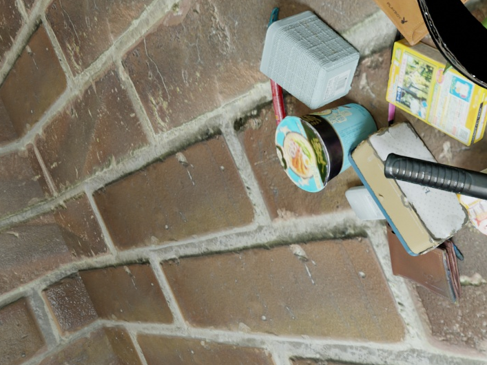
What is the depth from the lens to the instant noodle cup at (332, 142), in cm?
90.5
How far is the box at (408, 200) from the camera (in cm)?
84.4
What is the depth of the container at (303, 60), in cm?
90.4
